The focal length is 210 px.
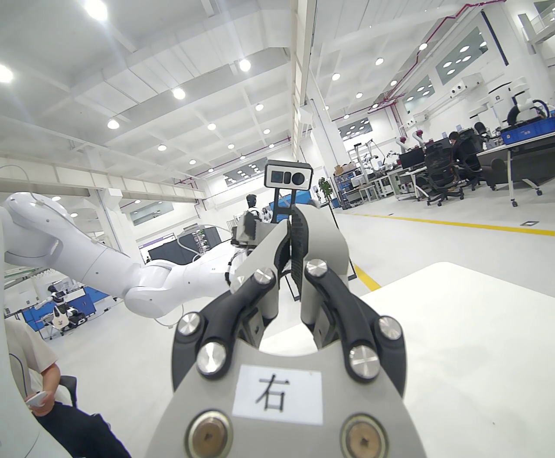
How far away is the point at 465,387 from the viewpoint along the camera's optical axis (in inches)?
9.56

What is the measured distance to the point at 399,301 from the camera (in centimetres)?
48.0

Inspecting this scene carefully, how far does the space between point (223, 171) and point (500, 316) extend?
22.384ft

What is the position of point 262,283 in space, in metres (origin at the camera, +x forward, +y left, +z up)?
(0.083, 0.006, -0.026)

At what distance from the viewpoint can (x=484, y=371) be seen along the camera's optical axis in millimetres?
248

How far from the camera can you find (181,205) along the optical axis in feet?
21.047

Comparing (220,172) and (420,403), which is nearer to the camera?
(420,403)

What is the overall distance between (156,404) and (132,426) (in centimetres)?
20.0

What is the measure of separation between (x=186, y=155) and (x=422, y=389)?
6.433 meters

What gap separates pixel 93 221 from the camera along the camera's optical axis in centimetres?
551.1

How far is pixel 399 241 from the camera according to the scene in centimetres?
273.4

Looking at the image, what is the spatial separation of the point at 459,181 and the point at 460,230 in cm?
164.4

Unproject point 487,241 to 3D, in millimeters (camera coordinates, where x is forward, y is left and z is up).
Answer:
(1775, -1875, -217)

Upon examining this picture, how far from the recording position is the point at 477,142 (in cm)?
315.3

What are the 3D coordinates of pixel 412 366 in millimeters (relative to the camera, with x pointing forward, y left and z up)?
(309, -209, -234)

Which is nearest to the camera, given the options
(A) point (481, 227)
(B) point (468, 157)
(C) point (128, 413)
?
(C) point (128, 413)

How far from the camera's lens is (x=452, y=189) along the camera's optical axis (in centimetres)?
365.5

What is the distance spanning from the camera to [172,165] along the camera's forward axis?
232.45 inches

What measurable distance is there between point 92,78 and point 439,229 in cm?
517.7

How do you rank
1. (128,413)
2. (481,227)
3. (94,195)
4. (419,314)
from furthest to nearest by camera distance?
(94,195) > (481,227) > (128,413) > (419,314)

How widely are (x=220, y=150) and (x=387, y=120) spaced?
515.8cm

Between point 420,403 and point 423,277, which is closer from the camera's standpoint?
point 420,403
